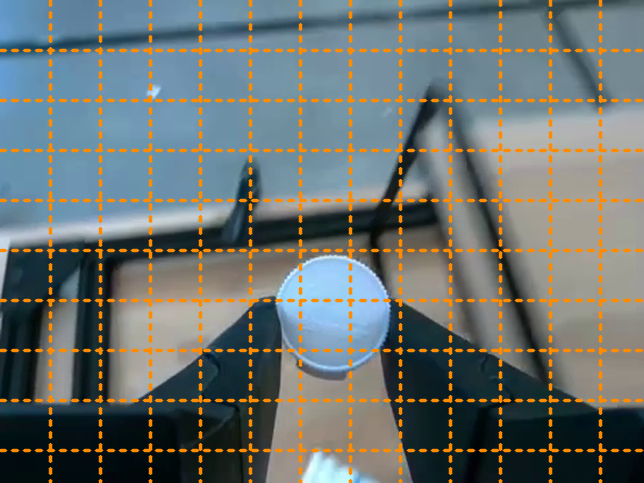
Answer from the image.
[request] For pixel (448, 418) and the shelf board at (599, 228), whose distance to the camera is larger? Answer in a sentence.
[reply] Of the pair pixel (448, 418) and the shelf board at (599, 228), the one farther out is the shelf board at (599, 228).
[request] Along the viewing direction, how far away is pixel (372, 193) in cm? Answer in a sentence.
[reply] Along the camera's viewing axis, pixel (372, 193) is 40.0 cm out.
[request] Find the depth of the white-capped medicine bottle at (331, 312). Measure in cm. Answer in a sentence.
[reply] The z-distance from the camera to the white-capped medicine bottle at (331, 312) is 10.0 cm.
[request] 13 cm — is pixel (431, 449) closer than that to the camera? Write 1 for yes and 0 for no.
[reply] 1
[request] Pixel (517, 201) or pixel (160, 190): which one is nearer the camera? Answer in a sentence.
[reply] Pixel (517, 201) and pixel (160, 190) differ in depth, and the closer of them is pixel (517, 201).
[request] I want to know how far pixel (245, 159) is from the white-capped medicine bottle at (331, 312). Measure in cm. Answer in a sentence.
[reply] The 3D distance between pixel (245, 159) and the white-capped medicine bottle at (331, 312) comes to 138.0 cm.
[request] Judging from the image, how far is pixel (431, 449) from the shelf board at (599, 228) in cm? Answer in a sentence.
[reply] The direct distance between pixel (431, 449) and the shelf board at (599, 228) works out to 20.5 cm.
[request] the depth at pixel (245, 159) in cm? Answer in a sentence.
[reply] Judging by eye, pixel (245, 159) is 142.5 cm from the camera.
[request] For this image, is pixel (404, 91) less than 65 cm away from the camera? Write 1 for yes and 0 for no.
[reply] 0
